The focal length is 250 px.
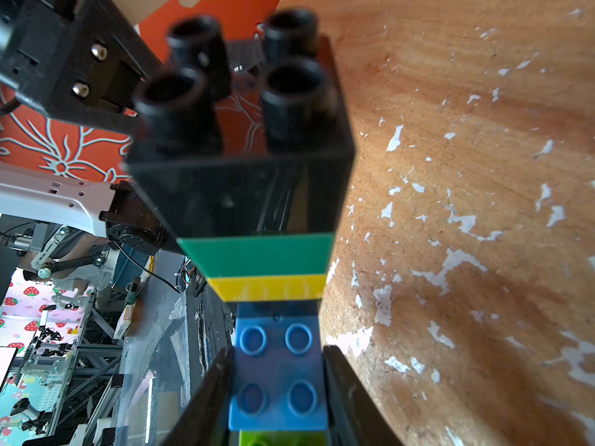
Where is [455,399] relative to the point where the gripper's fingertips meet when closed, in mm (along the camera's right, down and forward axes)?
(80, 28, 28)

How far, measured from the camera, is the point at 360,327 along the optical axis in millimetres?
170

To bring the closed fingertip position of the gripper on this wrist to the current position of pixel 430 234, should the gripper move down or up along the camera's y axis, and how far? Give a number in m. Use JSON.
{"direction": "up", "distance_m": 0.042}

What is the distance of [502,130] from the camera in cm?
14.2

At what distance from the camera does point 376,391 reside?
0.495ft

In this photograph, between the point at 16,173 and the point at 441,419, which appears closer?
the point at 441,419

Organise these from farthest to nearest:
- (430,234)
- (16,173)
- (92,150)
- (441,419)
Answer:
(92,150) → (16,173) → (430,234) → (441,419)

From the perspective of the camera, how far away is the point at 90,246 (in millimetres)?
1056

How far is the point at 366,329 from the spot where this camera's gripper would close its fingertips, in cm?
8.8

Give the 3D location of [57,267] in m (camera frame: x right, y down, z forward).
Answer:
(-1.008, 0.174, 0.980)

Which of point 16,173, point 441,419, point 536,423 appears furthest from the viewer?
point 16,173

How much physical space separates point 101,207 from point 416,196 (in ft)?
1.207

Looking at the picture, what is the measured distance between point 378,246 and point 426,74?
12.4cm

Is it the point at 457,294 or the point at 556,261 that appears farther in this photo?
the point at 457,294

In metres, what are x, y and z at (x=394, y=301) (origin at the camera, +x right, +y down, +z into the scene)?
(0.058, 0.045, 0.159)

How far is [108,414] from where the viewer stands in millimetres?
607

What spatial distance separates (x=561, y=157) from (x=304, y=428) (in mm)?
152

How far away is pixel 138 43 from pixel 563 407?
0.794ft

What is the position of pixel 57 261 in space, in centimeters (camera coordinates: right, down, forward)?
(-102.0, 15.4, 98.9)

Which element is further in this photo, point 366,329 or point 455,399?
point 366,329

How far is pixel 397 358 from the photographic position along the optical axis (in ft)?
0.486

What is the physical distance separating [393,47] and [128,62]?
209 millimetres

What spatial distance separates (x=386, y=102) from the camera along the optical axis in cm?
21.1

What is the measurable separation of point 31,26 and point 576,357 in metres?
0.273

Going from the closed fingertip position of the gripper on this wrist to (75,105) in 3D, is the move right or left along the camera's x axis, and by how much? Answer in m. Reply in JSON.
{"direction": "left", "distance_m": 0.111}

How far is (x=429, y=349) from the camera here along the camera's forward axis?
0.138 metres

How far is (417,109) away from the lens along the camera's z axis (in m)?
0.186
